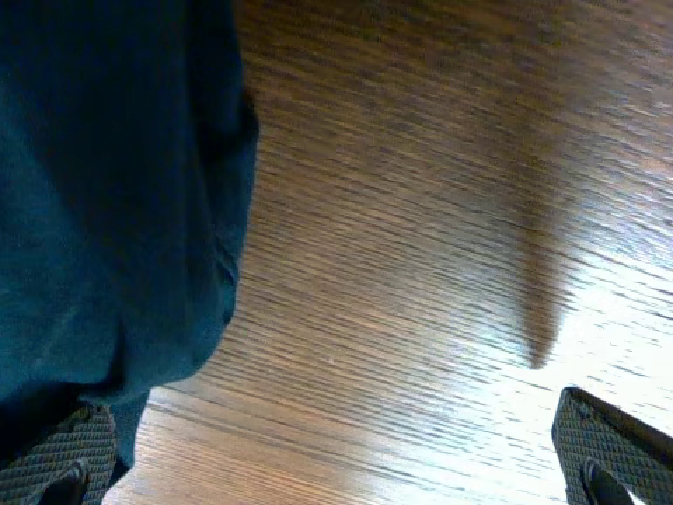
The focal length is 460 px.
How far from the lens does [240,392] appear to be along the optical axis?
4.86 inches

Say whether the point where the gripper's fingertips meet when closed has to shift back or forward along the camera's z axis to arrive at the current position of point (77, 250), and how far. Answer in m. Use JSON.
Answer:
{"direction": "back", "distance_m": 0.020}

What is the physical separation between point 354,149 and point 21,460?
0.073 meters

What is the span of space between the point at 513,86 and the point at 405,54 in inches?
0.72

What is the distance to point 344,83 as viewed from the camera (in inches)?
3.03

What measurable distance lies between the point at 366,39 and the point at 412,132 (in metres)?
0.017

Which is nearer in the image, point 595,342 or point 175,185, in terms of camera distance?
point 175,185

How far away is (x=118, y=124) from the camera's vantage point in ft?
0.233

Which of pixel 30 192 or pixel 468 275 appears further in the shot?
pixel 468 275

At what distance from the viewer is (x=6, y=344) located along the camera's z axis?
77 millimetres

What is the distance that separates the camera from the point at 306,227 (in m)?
0.093

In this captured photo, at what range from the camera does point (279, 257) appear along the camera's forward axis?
98 millimetres

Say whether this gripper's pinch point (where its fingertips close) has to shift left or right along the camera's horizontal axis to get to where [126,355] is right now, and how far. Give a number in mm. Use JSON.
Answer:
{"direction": "left", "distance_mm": 38}

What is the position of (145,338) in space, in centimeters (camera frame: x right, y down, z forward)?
(-3.5, 1.6, 8.4)

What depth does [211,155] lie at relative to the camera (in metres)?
0.084

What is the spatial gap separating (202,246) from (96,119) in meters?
0.027

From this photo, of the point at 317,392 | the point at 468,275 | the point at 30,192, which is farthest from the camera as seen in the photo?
the point at 317,392

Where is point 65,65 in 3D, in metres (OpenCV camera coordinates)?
(-0.040, -0.027, 0.066)

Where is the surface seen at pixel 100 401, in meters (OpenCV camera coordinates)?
(-0.045, 0.029, 0.087)

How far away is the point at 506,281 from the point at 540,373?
2.9 centimetres

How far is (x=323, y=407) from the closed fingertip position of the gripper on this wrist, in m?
0.028

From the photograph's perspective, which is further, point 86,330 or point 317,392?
point 317,392

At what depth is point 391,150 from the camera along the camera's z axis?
0.270 feet

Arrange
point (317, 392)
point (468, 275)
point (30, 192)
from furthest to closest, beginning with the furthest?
point (317, 392)
point (468, 275)
point (30, 192)

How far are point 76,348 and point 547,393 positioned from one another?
10.3 cm

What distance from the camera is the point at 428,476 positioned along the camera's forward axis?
0.436ft

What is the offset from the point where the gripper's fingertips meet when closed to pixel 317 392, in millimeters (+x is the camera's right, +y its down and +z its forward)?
(-4, 3, 24)
